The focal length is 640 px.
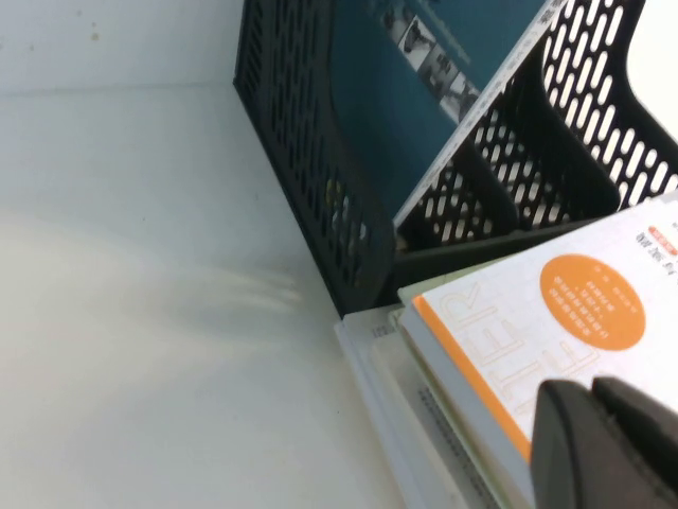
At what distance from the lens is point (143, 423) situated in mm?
353

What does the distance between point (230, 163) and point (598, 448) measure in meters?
0.44

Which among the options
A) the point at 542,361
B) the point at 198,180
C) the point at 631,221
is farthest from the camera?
the point at 198,180

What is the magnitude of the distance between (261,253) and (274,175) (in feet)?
0.27

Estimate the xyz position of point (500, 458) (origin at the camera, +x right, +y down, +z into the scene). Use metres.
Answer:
(0.065, 0.077, 0.254)

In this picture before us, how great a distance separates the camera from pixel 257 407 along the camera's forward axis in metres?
0.38

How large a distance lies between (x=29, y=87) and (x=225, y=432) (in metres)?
0.30

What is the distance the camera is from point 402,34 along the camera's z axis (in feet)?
1.25

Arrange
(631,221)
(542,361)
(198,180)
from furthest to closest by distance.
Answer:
(198,180), (631,221), (542,361)

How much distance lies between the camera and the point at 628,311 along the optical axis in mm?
311

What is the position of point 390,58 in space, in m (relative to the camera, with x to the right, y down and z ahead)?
(0.034, -0.126, 0.395)

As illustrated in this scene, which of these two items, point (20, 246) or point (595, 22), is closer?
point (20, 246)

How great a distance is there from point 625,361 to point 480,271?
0.07m

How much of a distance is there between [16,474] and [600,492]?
0.32 m

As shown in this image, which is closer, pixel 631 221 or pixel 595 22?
pixel 631 221

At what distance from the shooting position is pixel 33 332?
14.59 inches

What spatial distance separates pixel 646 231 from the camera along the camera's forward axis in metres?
0.35

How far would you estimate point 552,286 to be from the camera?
0.31 meters

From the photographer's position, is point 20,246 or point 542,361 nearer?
point 542,361

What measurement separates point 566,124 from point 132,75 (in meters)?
0.35

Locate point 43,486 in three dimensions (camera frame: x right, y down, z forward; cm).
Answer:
(-14.5, 11.1, 32.1)

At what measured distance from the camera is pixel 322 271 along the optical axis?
0.45 meters

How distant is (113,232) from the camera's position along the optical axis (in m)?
0.43
